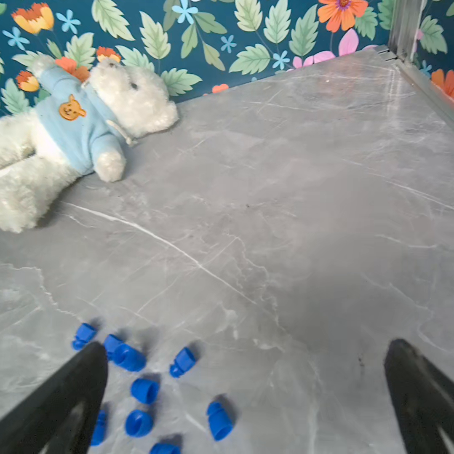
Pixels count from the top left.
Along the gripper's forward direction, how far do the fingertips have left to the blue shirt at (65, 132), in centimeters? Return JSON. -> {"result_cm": 32.8}
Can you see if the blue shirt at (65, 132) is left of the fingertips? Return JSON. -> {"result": true}
